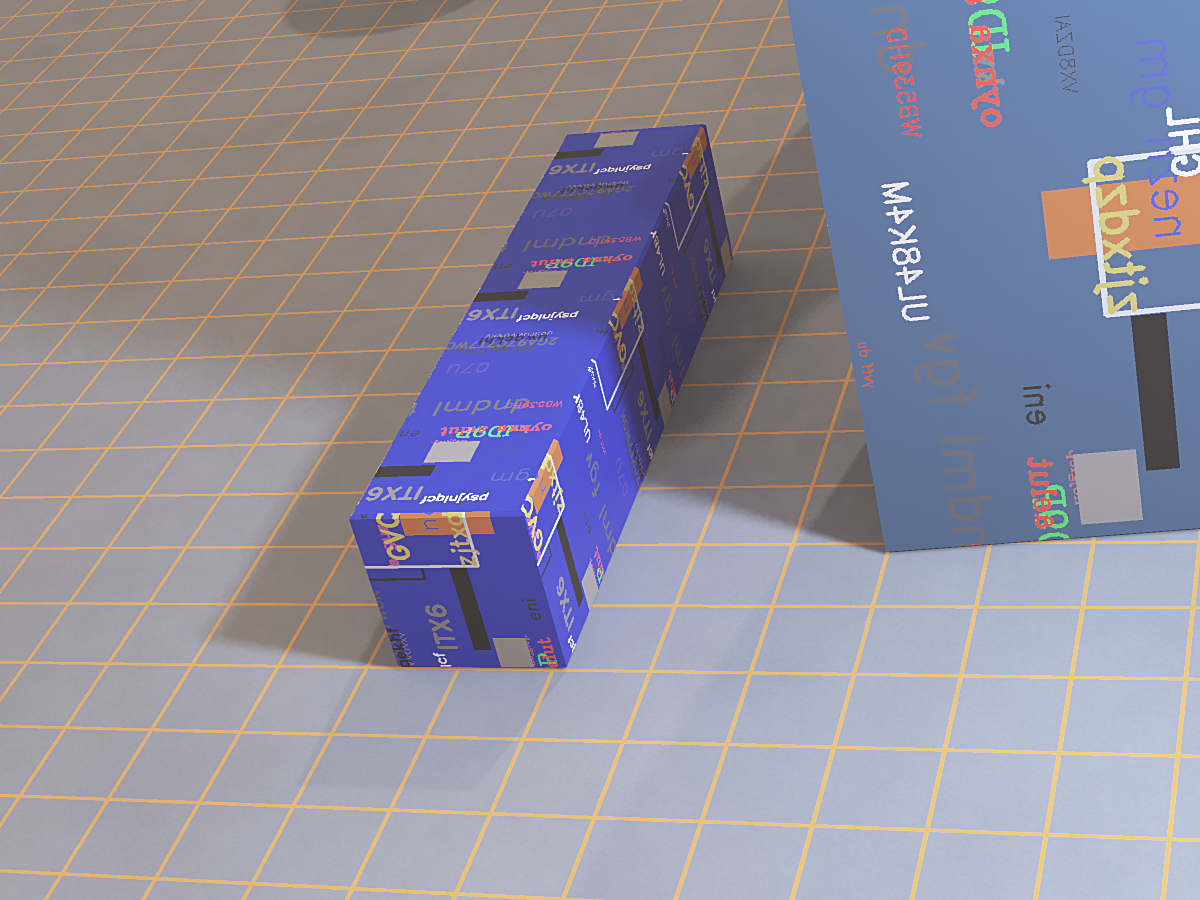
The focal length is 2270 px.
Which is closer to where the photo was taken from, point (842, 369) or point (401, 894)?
point (401, 894)
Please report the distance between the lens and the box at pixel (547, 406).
approx. 0.495 m
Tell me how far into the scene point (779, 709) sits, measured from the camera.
approx. 0.460 m
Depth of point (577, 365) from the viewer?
approx. 0.507 m
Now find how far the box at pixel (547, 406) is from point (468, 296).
approx. 0.145 m
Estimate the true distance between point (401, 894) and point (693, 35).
approx. 0.390 m
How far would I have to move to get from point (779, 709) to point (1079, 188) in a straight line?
approx. 0.119 m
